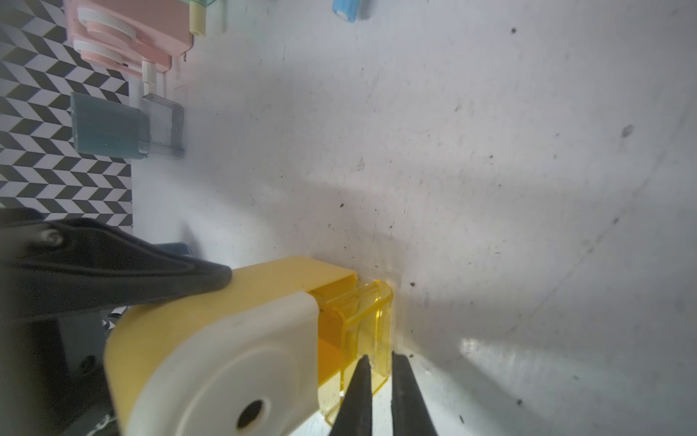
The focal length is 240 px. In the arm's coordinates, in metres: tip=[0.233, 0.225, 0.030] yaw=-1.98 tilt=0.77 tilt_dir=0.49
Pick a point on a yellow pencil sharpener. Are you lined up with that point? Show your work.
Yellow pencil sharpener: pixel (210, 331)
Where the gripper would land, going straight down: (394, 344)
Offset right in the image: about -0.029 m
Offset up in the image: about 0.020 m
Image right, in the arm's axes = (cos(yaw), sin(yaw)) = (cos(-1.98), sin(-1.98)) = (-0.398, -0.917)
Image up, in the arm's axes = (-sin(yaw), cos(yaw)) = (0.917, -0.398)
Move = offset right * image right + offset up * image up = -0.029 * (-0.398, -0.917) + 0.020 * (0.917, -0.398) = (0.030, 0.019) m
New position = tip + move = (0.233, 0.225) + (0.030, 0.019) = (0.263, 0.244) m
Length of the move = sqrt(0.030^2 + 0.019^2) = 0.036 m
Lined up (within 0.02 m)? 0.036 >= 0.02, so no
